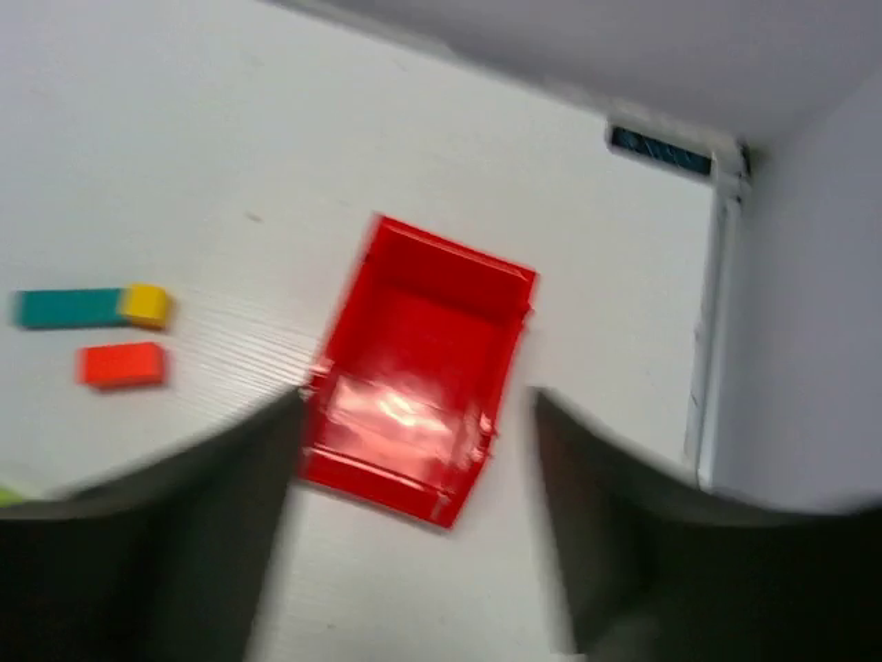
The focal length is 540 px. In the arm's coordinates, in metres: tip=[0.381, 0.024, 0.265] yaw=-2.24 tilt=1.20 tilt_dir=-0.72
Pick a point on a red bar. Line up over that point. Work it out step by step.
Red bar: at (132, 364)
Going straight down, the gripper lands at: (386, 465)
Error right in the image ~ -0.176 m
Error up in the image ~ 0.065 m
Image right, in the arm's axes = (cos(yaw), sin(yaw)) = (cos(-2.24), sin(-2.24)) = (-0.620, -0.784)
Image up, in the arm's axes = (-sin(yaw), cos(yaw)) = (0.784, -0.620)
Move = error right * image right + error up * image up = -0.176 * (-0.620, -0.784) + 0.065 * (0.784, -0.620) = (0.160, 0.098) m
New position = tip + move = (0.381, 0.024) + (0.160, 0.098) = (0.541, 0.122) m
Distance to move = sqrt(0.160**2 + 0.098**2) = 0.188 m
Lined up already (within 0.02 m)? 0.188 >= 0.02, so no
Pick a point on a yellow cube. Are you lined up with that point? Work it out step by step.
Yellow cube: at (145, 304)
Going straight down, the gripper lands at: (386, 465)
Error right in the image ~ -0.175 m
Error up in the image ~ 0.109 m
Image right, in the arm's axes = (cos(yaw), sin(yaw)) = (cos(-2.24), sin(-2.24)) = (-0.620, -0.784)
Image up, in the arm's axes = (-sin(yaw), cos(yaw)) = (0.784, -0.620)
Move = error right * image right + error up * image up = -0.175 * (-0.620, -0.784) + 0.109 * (0.784, -0.620) = (0.194, 0.070) m
New position = tip + move = (0.381, 0.024) + (0.194, 0.070) = (0.575, 0.094) m
Distance to move = sqrt(0.194**2 + 0.070**2) = 0.206 m
Lined up (within 0.02 m)? 0.206 >= 0.02, so no
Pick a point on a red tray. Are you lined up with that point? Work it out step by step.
Red tray: at (408, 375)
Going straight down, the gripper lands at: (386, 465)
Error right in the image ~ 0.015 m
Error up in the image ~ 0.070 m
Image right, in the arm's axes = (cos(yaw), sin(yaw)) = (cos(-2.24), sin(-2.24)) = (-0.620, -0.784)
Image up, in the arm's axes = (-sin(yaw), cos(yaw)) = (0.784, -0.620)
Move = error right * image right + error up * image up = 0.015 * (-0.620, -0.784) + 0.070 * (0.784, -0.620) = (0.046, -0.055) m
New position = tip + move = (0.381, 0.024) + (0.046, -0.055) = (0.427, -0.031) m
Distance to move = sqrt(0.046**2 + (-0.055)**2) = 0.072 m
Lined up (within 0.02 m)? 0.072 >= 0.02, so no
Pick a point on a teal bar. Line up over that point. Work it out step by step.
Teal bar: at (42, 309)
Going straight down, the gripper lands at: (386, 465)
Error right in the image ~ -0.250 m
Error up in the image ~ 0.105 m
Image right, in the arm's axes = (cos(yaw), sin(yaw)) = (cos(-2.24), sin(-2.24)) = (-0.620, -0.784)
Image up, in the arm's axes = (-sin(yaw), cos(yaw)) = (0.784, -0.620)
Move = error right * image right + error up * image up = -0.250 * (-0.620, -0.784) + 0.105 * (0.784, -0.620) = (0.237, 0.131) m
New position = tip + move = (0.381, 0.024) + (0.237, 0.131) = (0.618, 0.155) m
Distance to move = sqrt(0.237**2 + 0.131**2) = 0.271 m
Lined up already (within 0.02 m)? 0.271 >= 0.02, so no
